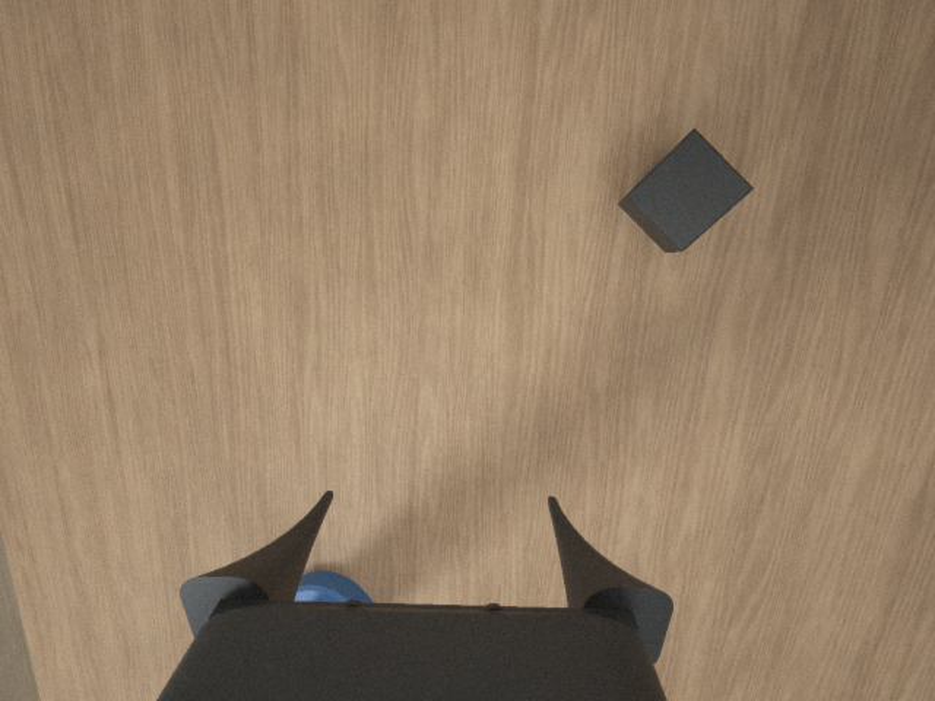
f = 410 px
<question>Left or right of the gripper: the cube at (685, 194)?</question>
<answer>right</answer>
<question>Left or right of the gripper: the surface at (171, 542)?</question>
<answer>left</answer>
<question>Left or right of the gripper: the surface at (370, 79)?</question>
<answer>left</answer>
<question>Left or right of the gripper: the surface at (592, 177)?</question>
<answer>right</answer>
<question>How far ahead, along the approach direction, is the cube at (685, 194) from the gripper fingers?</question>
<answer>0.10 meters</answer>
